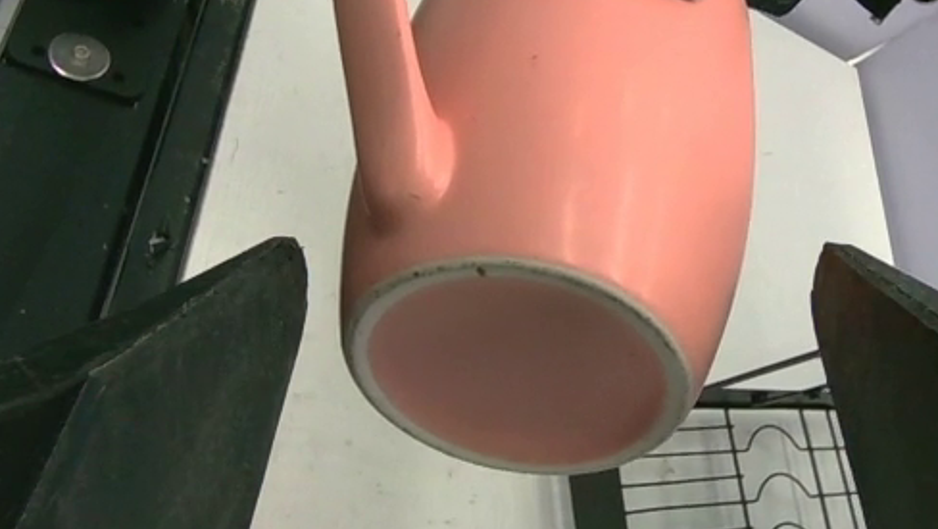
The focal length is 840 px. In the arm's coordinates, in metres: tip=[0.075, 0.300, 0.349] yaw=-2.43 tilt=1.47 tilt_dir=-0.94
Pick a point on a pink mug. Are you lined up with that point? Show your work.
Pink mug: pixel (554, 102)
Spot straight below the gripper: (557, 260)
Error right in the picture ≈ -0.017 m
Error up in the picture ≈ 0.014 m
Picture right, in the arm's axes = (cos(yaw), sin(yaw)) = (cos(-2.43), sin(-2.43)) = (-0.757, -0.653)
Picture up, in the arm's axes = (-sin(yaw), cos(yaw)) = (0.653, -0.757)
Move = error right × picture right + error up × picture up = -0.017 × (-0.757, -0.653) + 0.014 × (0.653, -0.757) = (0.022, 0.001) m
New position = tip + move = (0.075, 0.300) + (0.022, 0.001) = (0.097, 0.301) m
Length of the move = √(0.022² + 0.001²) = 0.022 m
Lined up (within 0.02 m)? 0.022 ≥ 0.02, so no
